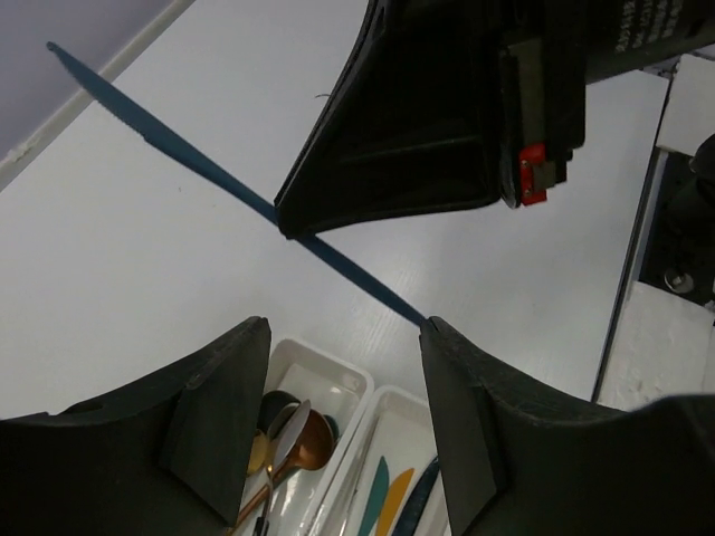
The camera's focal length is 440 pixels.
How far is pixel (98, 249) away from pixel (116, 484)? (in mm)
500
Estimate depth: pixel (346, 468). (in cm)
34
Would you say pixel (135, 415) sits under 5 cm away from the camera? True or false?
False
